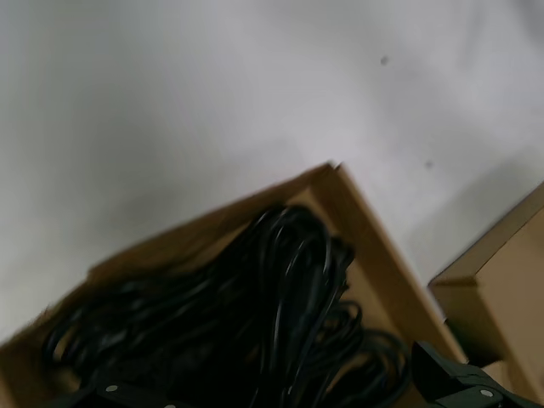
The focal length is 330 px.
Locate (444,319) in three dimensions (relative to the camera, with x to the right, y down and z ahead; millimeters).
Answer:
(160, 106, 309)

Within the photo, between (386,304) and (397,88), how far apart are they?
0.24 meters

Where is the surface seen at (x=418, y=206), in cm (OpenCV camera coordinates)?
(14.6, 0.1, 33.5)

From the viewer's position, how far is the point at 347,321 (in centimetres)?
25.6

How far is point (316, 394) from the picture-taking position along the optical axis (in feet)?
0.78

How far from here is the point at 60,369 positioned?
184 millimetres

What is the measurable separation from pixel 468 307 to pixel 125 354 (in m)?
0.27

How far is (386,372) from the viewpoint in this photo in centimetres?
26.0

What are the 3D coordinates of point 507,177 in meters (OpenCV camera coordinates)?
(0.273, -0.034, 0.384)

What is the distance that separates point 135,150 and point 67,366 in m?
0.16

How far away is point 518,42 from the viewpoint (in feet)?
1.52

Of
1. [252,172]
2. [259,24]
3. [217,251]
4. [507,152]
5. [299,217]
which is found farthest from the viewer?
[507,152]

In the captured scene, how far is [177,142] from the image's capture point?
0.29 m

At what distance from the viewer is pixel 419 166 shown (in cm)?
35.0

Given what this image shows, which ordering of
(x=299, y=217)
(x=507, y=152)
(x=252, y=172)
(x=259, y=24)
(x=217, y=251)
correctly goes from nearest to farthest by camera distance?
(x=299, y=217) < (x=217, y=251) < (x=252, y=172) < (x=259, y=24) < (x=507, y=152)

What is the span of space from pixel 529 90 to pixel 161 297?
1.700 feet

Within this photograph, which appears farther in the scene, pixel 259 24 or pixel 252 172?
pixel 259 24

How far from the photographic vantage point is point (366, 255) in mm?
276

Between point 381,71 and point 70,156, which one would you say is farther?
point 381,71

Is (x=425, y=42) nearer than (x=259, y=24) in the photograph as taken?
No

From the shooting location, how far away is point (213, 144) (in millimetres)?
294

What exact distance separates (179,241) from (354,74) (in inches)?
10.50

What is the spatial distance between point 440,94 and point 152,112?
0.32m
